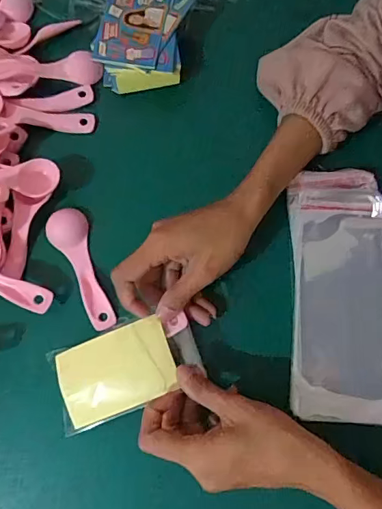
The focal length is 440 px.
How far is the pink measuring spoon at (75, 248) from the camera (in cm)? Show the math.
Edges: (63, 208), (99, 331)
Actual size across the view ≈ 11.1 cm
Size in the image = √((99 − 63)² + (331 − 208)²) = 128 px
Depth = focal length × actual size ÷ size in the image = 440 × 11.1 ÷ 128 = 38.2 cm
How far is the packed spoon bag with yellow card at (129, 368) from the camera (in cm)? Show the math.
Edges: (61, 395), (194, 339)
Actual size across the view ≈ 11.5 cm
Size in the image = √((194 − 61)² + (395 − 339)²) = 144 px
Depth = focal length × actual size ÷ size in the image = 440 × 11.5 ÷ 144 = 35.1 cm
